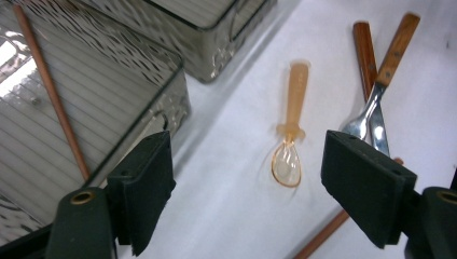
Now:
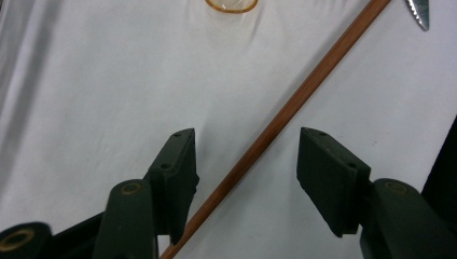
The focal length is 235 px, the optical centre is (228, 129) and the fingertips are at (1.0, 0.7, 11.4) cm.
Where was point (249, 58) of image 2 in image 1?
[289, 209]
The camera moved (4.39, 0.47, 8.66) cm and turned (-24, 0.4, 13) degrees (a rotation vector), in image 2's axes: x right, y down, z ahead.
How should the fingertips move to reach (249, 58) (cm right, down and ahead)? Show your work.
Match in image 1: (289, 209)
Lens distortion: small
Corrected for the turn = (289, 209) rotated by (24, -0.4, -13) degrees = (290, 94)
Shift in x = 290 - 249 = 41 px
Pixels from centre = 290 - 228 = 62 px
Depth = (focal length * move right - pixels from centre * move ahead) / shift = (235 * 4.39 - 62 * 8.66) / 41 = (1031.65 - 536.92) / 41 = 494.73 / 41 = 12.1 cm
Right of the camera = (x - centre x) * depth / focal length = (249 - 228) * 12.1 / 235 = 1.1 cm
Down from the camera = (y - centre y) * depth / focal length = (58 - 129) * 12.1 / 235 = -3.7 cm
Offset = (right, down, depth) - fingertips = (1.1, -3.7, 12.1) - (1.0, 0.7, 11.4) = (0.1, -4.4, 0.7) cm
Would closing now pinch that exact spot? no
